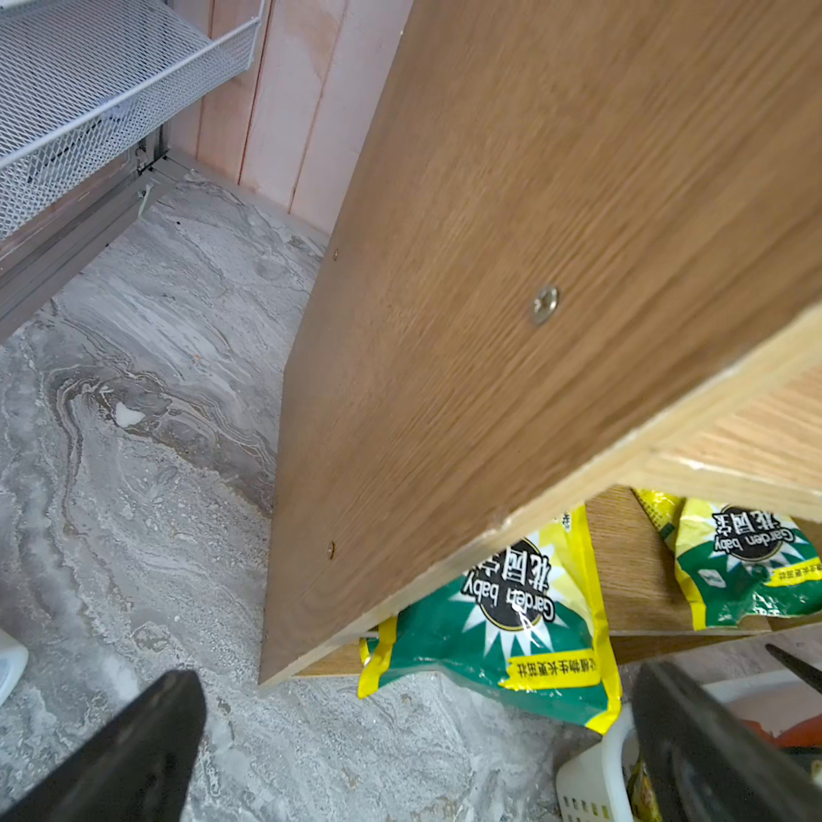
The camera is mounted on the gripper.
- How far to the side of the end effector does the yellow-and-green fertilizer bag at 747,557 lie?
- 19.4 centimeters to the right
- What's the sideways correction so the jaws line up with the crinkly yellow-green fertilizer bag at 509,629?
- 3.8 centimeters to the right
- In the direction the gripper is pointing, how far off is the crinkly yellow-green fertilizer bag at 509,629?
- 7.2 centimeters
